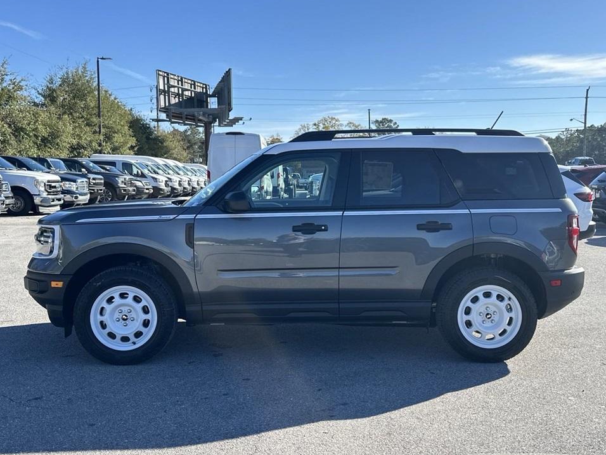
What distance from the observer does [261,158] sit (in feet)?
14.6

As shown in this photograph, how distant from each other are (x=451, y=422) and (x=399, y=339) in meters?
1.68

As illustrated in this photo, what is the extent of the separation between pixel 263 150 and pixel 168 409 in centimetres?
219

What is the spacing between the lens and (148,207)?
4.55 metres

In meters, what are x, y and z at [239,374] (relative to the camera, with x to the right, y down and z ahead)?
(-0.51, 1.17, 4.19)

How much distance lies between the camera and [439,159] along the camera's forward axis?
4460 mm

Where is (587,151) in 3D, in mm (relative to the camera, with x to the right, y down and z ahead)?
(40055, -10606, 73482)

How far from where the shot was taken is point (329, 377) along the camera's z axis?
4130mm

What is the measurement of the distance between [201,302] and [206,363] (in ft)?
1.78

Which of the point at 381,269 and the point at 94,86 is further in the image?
the point at 94,86

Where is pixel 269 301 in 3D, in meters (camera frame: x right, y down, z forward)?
(-0.27, 0.61, 4.33)

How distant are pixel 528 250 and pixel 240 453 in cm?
281

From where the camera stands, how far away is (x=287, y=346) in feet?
16.0

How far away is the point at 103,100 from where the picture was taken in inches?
1589

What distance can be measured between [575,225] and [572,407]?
1545 millimetres

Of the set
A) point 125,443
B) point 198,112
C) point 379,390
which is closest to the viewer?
point 125,443

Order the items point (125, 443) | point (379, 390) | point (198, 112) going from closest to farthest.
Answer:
point (125, 443)
point (379, 390)
point (198, 112)

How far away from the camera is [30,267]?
4.46m

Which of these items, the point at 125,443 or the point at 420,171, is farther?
the point at 420,171

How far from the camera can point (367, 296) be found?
4345mm

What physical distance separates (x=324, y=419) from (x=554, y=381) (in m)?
1.88

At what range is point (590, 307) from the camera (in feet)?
20.0
